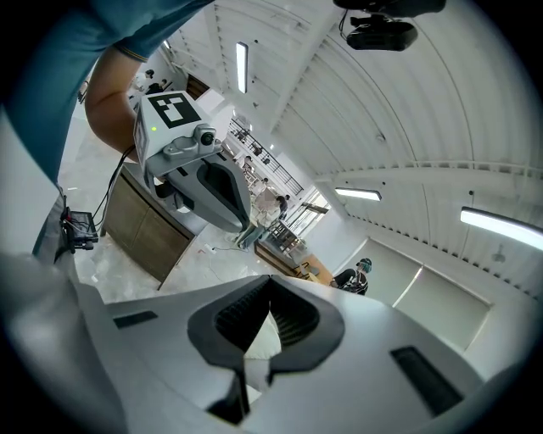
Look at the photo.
From the camera's viewpoint, is the spot at pixel (300, 266) closer in than the spot at pixel (291, 252)? (yes/no)
Answer: yes
In this image, is the spot at pixel (210, 286) over 8.9 ft away from the camera? (yes/no)
Answer: no
Need the farther of the spot at pixel (243, 270) and the spot at pixel (374, 250) from the camera.
Answer: the spot at pixel (374, 250)
